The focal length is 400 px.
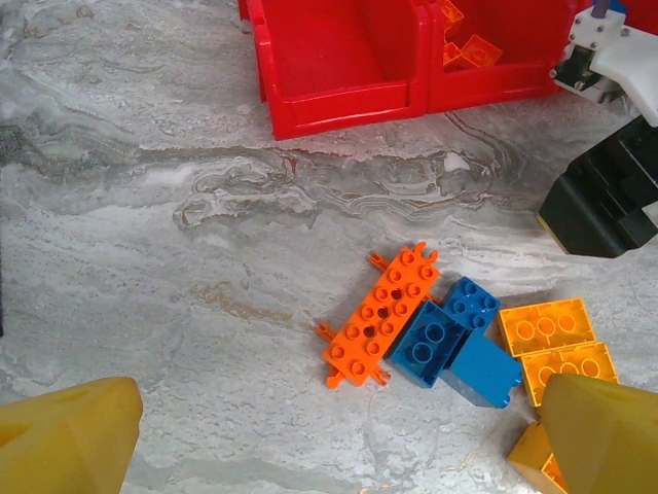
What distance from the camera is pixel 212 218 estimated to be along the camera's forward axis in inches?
11.62

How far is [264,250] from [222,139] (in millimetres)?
99

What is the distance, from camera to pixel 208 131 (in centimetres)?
31.9

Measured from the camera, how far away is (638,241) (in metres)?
0.232

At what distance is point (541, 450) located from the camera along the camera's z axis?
235 mm

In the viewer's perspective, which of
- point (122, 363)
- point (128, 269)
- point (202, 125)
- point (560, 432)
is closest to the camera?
point (560, 432)

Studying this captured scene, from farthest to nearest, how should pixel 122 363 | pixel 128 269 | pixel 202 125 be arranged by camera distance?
pixel 202 125 → pixel 128 269 → pixel 122 363

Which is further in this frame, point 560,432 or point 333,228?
point 333,228

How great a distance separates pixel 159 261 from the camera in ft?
0.920

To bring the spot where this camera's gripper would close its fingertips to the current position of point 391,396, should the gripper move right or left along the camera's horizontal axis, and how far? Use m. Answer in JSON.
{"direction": "right", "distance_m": 0.037}

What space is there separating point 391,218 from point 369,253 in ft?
0.112

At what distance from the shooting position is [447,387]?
0.898 feet

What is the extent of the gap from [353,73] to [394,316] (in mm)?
215

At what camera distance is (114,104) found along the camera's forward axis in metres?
0.317

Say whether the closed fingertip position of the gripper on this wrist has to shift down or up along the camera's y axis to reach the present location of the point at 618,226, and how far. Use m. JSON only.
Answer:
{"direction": "up", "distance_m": 0.047}

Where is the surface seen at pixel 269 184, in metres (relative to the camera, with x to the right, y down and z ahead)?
(-0.049, -0.048, 0.309)

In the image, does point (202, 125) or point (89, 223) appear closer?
point (89, 223)

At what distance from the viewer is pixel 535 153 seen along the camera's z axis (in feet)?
1.138

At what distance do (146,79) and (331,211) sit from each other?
7.43 inches

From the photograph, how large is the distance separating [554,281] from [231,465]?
26.4 centimetres

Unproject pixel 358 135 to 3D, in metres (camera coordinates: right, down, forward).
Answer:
(0.020, -0.093, 0.333)

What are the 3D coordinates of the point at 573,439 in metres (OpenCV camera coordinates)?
(0.049, 0.039, 0.082)

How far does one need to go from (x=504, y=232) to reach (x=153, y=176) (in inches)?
10.77

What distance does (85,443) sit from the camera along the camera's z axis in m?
0.075

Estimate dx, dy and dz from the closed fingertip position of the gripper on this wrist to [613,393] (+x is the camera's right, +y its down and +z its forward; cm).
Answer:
(5.3, -0.7, -1.5)

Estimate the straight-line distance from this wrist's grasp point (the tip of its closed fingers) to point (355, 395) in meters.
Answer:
0.184

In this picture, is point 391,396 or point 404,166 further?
point 404,166
